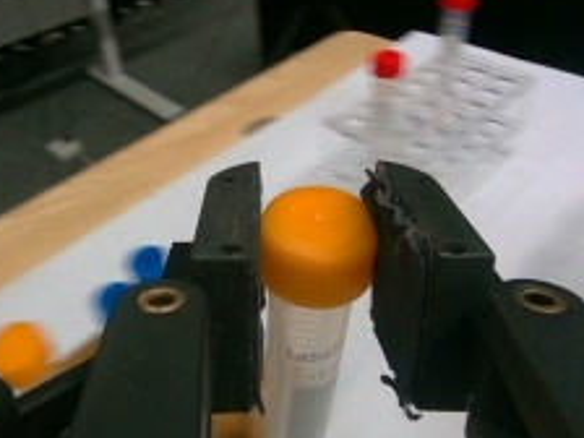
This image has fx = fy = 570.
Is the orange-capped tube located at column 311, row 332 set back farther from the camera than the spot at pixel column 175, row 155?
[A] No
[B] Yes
A

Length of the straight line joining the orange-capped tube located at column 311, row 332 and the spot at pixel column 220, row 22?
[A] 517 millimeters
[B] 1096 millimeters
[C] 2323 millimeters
C

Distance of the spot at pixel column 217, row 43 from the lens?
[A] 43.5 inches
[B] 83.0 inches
B

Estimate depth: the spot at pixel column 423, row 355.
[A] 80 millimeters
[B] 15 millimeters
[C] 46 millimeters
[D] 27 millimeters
A

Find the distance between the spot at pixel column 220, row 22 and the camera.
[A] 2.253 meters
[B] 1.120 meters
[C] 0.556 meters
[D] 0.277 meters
A

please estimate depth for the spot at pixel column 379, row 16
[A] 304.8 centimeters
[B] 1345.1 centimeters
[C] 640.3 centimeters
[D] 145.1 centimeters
D

